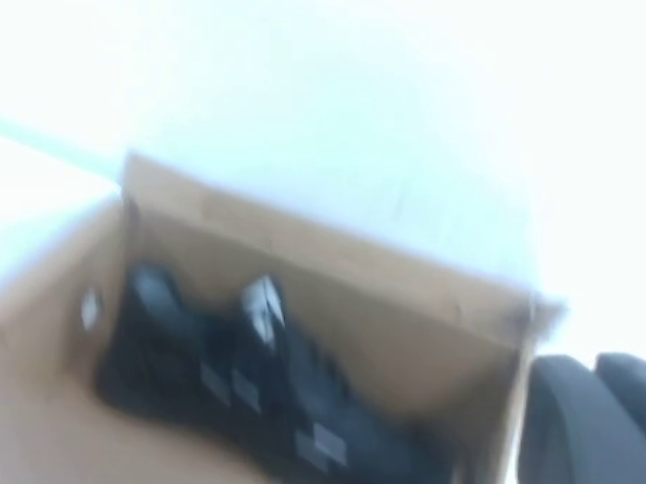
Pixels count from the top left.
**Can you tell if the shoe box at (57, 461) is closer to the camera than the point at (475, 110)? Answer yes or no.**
Yes

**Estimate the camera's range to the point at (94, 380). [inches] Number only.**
24.9

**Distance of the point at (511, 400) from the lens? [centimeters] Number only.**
56.1

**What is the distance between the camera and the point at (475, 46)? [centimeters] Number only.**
67.8

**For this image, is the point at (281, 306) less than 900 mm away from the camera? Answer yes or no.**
Yes

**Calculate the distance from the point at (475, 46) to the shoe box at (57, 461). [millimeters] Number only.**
432

